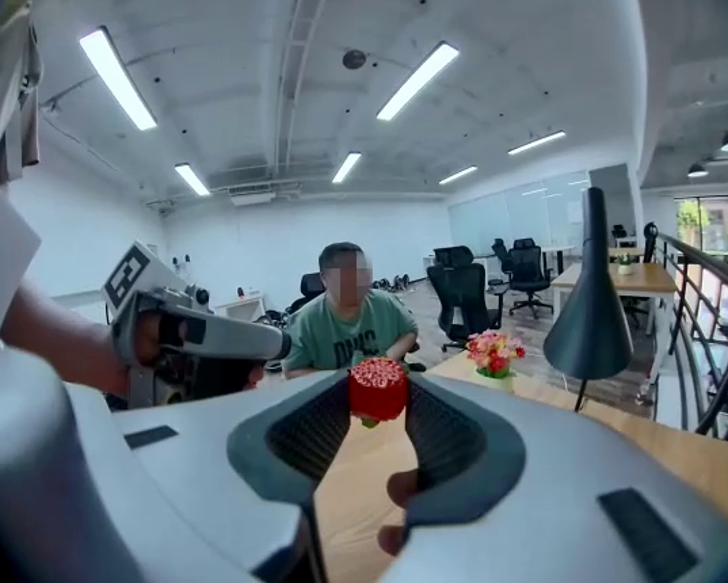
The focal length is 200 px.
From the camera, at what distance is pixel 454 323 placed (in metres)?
1.652

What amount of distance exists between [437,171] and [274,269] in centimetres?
533.8

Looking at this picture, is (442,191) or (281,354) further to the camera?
(442,191)

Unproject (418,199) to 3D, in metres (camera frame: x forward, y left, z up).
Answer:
(5.709, -1.633, 2.789)

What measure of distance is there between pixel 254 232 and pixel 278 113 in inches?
114.93

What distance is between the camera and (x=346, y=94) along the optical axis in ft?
7.388

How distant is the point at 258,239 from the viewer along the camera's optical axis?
448.5 centimetres

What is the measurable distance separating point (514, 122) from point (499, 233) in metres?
2.669

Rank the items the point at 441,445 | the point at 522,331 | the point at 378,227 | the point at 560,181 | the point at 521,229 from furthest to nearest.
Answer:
the point at 378,227
the point at 521,229
the point at 560,181
the point at 522,331
the point at 441,445

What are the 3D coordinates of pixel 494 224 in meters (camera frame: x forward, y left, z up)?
(4.518, -3.371, 1.717)

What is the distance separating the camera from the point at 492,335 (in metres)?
0.514

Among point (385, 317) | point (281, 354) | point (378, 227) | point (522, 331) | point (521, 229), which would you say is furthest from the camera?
point (378, 227)

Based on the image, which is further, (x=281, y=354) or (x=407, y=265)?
(x=407, y=265)

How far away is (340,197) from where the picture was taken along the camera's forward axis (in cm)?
501.2

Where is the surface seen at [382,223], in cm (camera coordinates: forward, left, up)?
(546.4, -51.6, 190.7)

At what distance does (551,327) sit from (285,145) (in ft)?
16.522

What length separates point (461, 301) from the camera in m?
1.593

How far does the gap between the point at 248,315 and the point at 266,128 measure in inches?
140.82

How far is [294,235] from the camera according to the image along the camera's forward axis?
4.762m

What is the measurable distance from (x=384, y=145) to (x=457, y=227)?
3.190 meters

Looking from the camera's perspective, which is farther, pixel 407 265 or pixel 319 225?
pixel 407 265

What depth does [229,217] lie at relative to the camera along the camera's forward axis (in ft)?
13.915

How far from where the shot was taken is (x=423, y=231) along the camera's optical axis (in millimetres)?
5771
